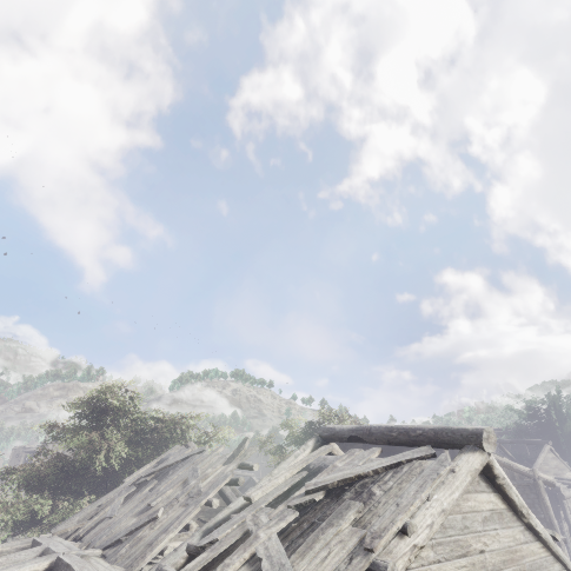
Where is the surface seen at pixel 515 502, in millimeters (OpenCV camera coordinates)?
(4435, 4258, 6696)

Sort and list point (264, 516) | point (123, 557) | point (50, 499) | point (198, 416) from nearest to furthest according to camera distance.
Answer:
1. point (264, 516)
2. point (123, 557)
3. point (50, 499)
4. point (198, 416)

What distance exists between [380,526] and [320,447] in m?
4.29

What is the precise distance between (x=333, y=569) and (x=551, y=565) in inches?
229

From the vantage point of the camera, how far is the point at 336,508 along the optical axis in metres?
6.19

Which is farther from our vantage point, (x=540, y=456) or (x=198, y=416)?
(x=540, y=456)

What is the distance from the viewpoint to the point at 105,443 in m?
18.5

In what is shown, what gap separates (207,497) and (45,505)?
1175 centimetres

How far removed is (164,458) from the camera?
16.4 metres

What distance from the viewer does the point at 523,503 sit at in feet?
22.3

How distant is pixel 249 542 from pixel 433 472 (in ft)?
10.6

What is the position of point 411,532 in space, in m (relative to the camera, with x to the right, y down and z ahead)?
(1.78, 3.53, 5.00)

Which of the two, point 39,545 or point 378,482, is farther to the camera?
point 39,545

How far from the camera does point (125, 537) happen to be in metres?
10.6

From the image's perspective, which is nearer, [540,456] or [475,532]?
[475,532]

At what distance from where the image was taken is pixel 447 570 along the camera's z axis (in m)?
5.34

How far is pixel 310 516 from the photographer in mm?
6263

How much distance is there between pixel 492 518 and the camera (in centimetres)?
633

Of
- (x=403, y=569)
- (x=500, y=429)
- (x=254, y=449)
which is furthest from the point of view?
(x=500, y=429)

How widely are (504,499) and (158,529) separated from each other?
8.64 metres

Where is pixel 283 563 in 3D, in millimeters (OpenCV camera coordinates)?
(-2, 3918, 5122)

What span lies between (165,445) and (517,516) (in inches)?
760

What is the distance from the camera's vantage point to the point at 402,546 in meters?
4.85
